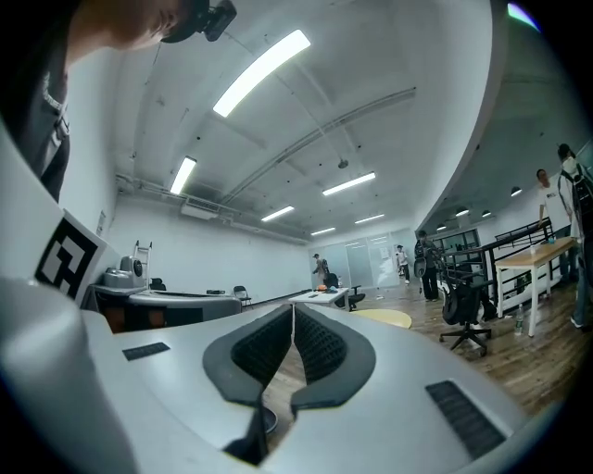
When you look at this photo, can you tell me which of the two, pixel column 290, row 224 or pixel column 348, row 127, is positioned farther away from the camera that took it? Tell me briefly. Pixel column 290, row 224 is further.
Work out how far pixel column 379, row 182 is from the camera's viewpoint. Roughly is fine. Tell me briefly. Looks like 4.2 m.
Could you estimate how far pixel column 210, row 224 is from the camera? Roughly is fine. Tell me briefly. It's about 4.2 m away.
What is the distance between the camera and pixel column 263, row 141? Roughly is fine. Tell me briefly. Roughly 2.3 m from the viewpoint.
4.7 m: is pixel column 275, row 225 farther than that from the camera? Yep
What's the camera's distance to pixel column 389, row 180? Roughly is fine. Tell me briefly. Looks like 4.1 m.
